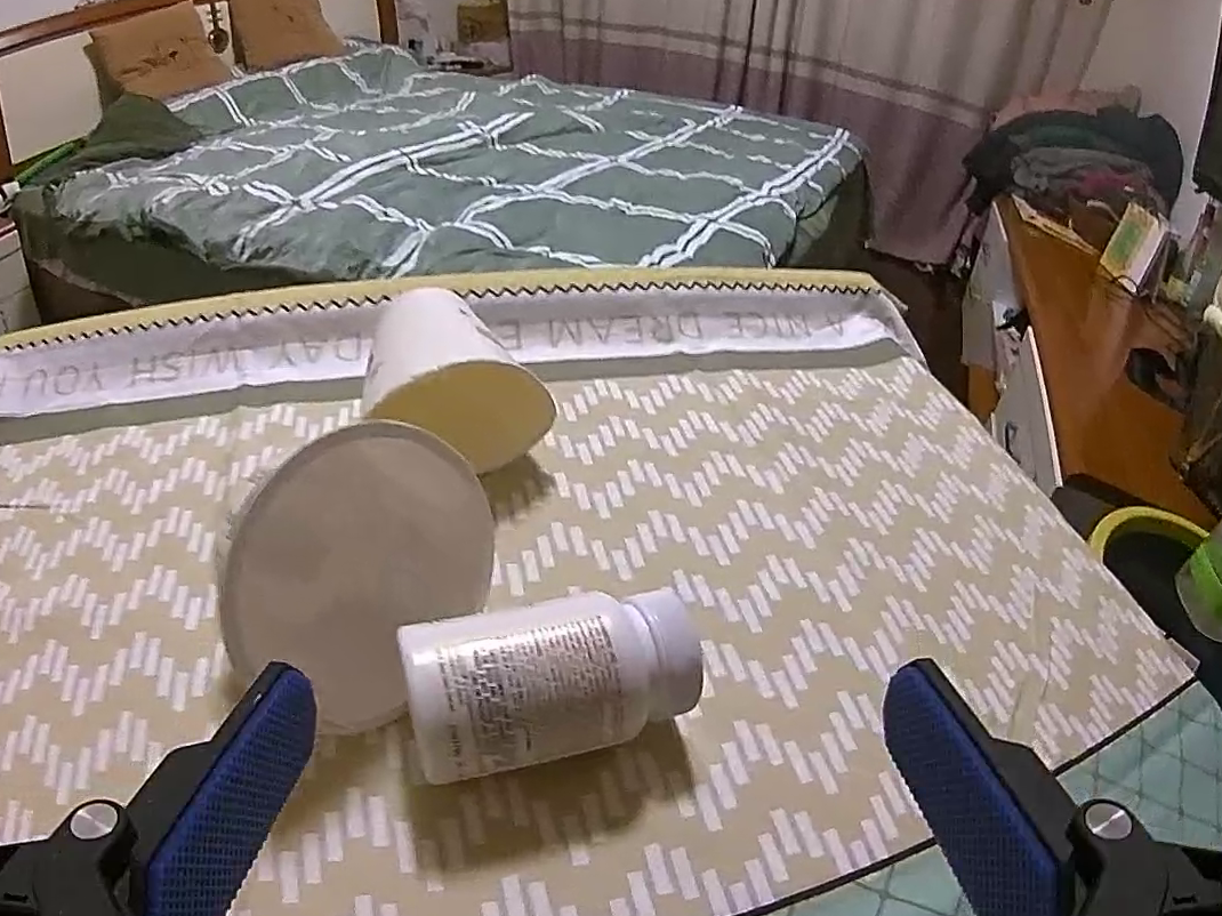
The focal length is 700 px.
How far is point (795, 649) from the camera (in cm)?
24.9
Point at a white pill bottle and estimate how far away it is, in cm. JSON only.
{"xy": [551, 681], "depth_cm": 18.1}
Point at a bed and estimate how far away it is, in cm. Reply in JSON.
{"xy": [460, 174], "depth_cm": 123.3}
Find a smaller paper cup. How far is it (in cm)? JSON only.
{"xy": [455, 396], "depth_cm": 27.7}
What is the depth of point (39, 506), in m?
0.259
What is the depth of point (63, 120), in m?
1.470
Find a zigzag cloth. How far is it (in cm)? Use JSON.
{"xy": [826, 527], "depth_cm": 30.3}
